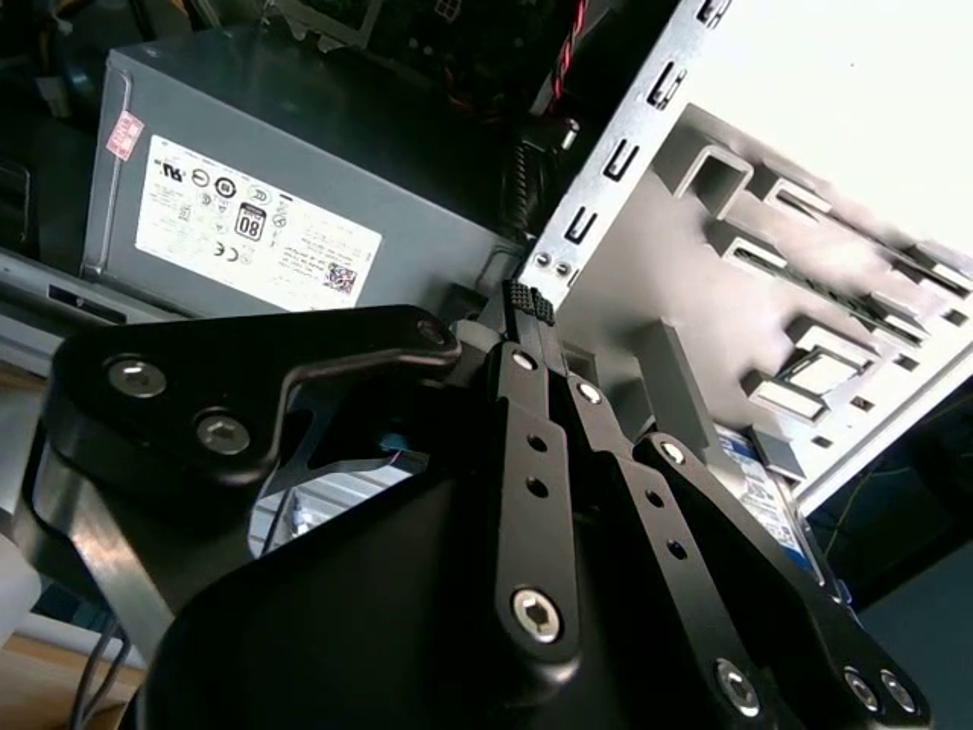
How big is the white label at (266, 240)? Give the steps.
Real size ≈ 7.7 cm
Edges: (143, 190), (364, 281)
Size in pixels = √((364 - 143)² + (281 - 190)²) = 239 px
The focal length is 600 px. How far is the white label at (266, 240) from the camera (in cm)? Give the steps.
Depth = focal length · real size / size in pixels = 600 · 7.7 / 239 = 19.3 cm
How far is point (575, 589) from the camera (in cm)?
7.0
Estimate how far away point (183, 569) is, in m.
0.066
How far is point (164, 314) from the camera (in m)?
0.216
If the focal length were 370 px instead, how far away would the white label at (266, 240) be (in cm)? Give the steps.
Depth = focal length · real size / size in pixels = 370 · 7.7 / 239 = 11.9 cm
